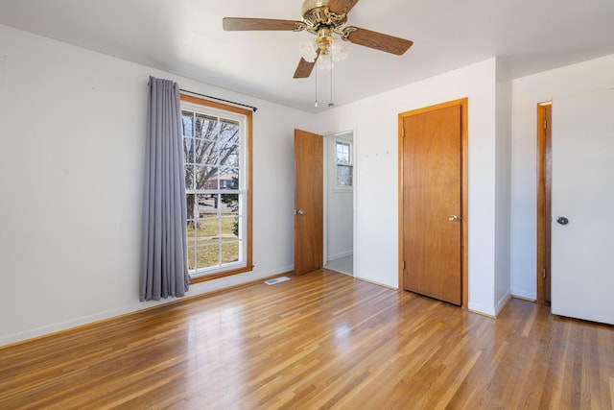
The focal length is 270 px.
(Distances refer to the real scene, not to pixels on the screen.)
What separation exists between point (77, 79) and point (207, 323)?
2.54 m

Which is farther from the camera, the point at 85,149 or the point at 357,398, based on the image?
the point at 85,149

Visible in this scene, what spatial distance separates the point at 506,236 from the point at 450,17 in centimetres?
229

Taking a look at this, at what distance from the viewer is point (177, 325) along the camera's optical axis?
2520 mm

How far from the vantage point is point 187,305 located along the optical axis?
2.95 meters

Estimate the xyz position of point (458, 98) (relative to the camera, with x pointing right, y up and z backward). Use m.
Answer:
(1.61, 1.13, -2.88)

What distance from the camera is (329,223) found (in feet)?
15.9

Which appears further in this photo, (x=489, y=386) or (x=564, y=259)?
(x=564, y=259)

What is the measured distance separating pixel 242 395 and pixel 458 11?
9.73 ft

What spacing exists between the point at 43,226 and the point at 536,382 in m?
3.89

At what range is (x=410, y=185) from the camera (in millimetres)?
3271

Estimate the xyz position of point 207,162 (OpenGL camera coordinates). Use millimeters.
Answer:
(-1252, 532, -3410)

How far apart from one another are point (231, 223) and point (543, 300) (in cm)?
377

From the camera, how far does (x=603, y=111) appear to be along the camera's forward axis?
243cm

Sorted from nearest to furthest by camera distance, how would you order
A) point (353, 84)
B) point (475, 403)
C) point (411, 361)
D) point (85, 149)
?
point (475, 403) → point (411, 361) → point (85, 149) → point (353, 84)

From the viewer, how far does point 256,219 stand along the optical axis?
3824mm

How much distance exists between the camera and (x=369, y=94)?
3.62 metres

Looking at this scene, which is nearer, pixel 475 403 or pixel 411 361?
pixel 475 403

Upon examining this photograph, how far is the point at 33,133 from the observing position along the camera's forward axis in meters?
2.28

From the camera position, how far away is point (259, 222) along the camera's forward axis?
3865mm

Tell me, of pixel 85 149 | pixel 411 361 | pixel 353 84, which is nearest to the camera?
pixel 411 361

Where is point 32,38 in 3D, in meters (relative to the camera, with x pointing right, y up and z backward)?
(-2.30, 1.39, -2.26)

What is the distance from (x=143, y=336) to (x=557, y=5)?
13.3 feet
